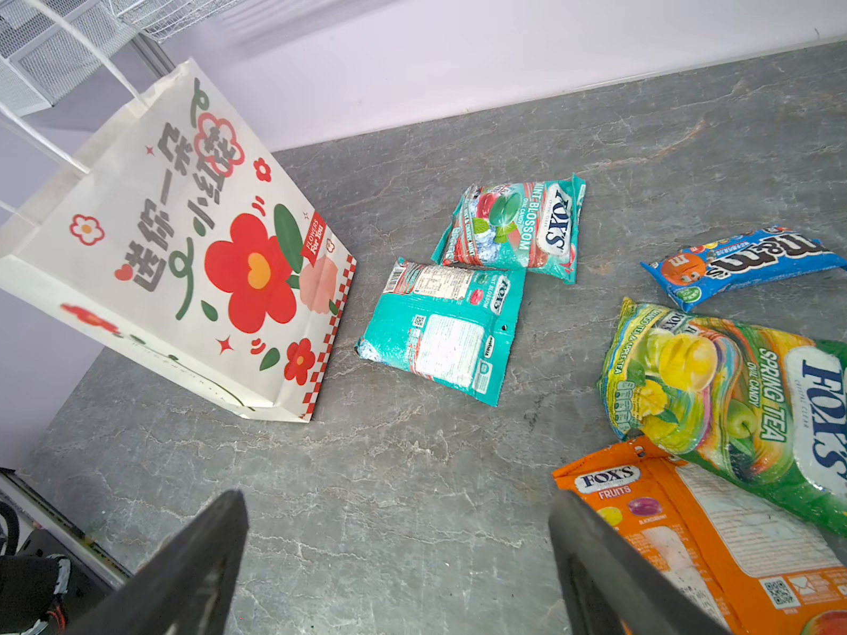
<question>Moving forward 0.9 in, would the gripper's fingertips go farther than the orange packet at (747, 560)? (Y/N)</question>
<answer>N</answer>
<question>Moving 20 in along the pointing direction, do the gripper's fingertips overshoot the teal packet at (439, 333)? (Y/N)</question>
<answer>Y</answer>
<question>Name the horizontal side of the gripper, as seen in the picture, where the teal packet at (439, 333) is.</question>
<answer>right</answer>
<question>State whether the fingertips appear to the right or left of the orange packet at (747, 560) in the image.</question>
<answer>left</answer>
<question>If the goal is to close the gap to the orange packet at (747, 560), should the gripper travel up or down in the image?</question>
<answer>down</answer>
